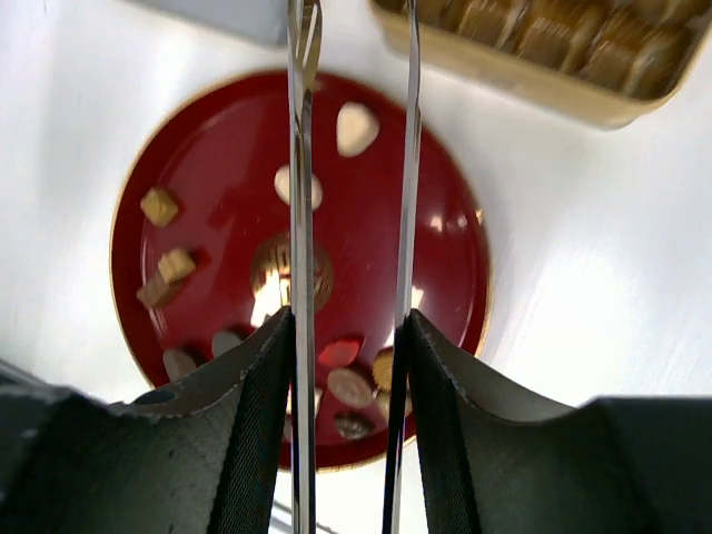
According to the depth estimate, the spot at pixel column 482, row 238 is 282 millimeters from the camera.
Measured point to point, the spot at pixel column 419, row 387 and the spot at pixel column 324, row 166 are 244 millimeters apart.
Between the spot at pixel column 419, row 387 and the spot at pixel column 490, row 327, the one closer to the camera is the spot at pixel column 419, row 387.
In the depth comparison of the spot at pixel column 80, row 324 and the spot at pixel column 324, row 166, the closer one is the spot at pixel column 324, row 166.
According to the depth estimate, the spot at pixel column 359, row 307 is 330 millimeters from the camera.
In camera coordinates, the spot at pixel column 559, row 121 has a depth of 284 millimeters.
